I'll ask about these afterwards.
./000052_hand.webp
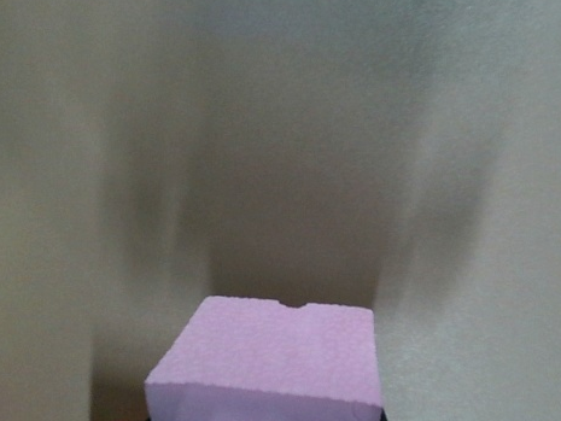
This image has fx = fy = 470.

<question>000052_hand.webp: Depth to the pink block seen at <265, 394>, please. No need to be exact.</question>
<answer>~11 cm.</answer>
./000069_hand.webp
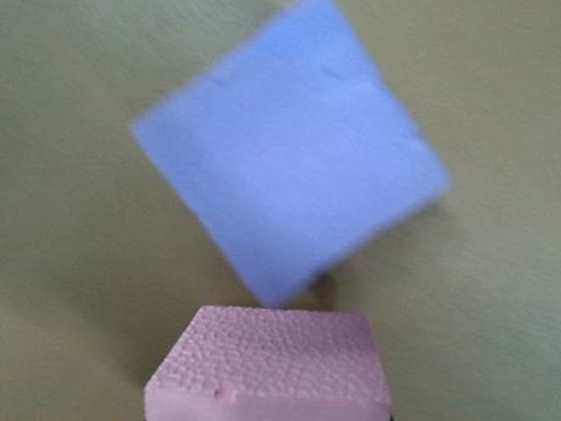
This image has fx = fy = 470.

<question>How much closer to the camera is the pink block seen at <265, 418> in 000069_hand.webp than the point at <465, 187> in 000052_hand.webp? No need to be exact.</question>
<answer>6 cm.</answer>
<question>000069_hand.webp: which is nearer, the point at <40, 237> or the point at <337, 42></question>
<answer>The point at <337, 42>.</answer>
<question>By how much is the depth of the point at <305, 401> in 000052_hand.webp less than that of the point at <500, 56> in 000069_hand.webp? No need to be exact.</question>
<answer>6 cm.</answer>
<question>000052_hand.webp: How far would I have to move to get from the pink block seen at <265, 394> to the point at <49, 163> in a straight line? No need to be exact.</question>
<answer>~14 cm.</answer>
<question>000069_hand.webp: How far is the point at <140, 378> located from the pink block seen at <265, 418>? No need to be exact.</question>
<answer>~10 cm.</answer>
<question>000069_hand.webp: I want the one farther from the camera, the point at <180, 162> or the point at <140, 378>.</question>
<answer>The point at <140, 378>.</answer>
